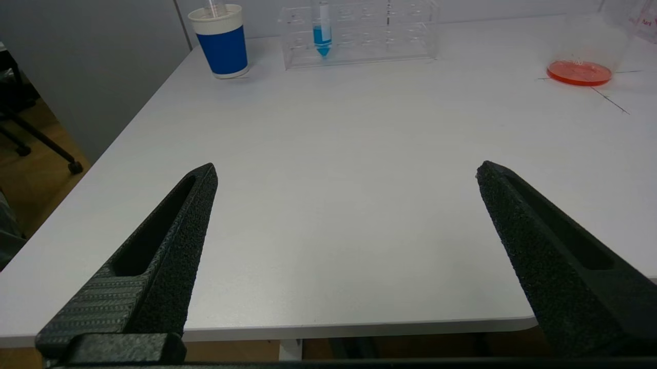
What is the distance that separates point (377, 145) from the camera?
353 millimetres

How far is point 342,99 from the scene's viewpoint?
1.432ft

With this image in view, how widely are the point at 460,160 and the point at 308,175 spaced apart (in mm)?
149

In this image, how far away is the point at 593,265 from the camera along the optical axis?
7.9 cm

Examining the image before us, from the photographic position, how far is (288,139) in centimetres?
37.5

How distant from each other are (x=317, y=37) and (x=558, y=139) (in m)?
0.364

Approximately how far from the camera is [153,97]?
493mm

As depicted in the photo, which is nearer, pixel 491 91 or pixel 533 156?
pixel 533 156

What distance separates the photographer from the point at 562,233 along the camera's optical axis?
0.286 ft

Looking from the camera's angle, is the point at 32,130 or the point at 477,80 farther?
the point at 32,130

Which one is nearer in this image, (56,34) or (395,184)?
(395,184)

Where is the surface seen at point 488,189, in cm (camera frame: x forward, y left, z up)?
(11.6, -5.8, -0.3)

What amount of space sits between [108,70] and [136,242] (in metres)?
0.893

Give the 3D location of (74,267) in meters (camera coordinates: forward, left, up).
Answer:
(0.266, 0.203, -0.070)

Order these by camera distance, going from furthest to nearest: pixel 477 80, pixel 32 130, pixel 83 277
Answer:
1. pixel 32 130
2. pixel 477 80
3. pixel 83 277

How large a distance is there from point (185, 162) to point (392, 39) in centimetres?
40.9

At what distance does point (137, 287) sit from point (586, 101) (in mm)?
482

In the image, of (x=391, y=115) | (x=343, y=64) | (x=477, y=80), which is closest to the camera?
(x=391, y=115)

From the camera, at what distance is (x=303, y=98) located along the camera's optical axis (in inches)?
17.57

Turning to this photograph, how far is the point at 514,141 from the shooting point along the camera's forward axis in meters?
0.339

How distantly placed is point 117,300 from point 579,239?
0.353 feet

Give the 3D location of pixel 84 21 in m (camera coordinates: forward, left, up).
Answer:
(0.705, 0.516, 0.346)

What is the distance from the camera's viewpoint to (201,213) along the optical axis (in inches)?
4.17
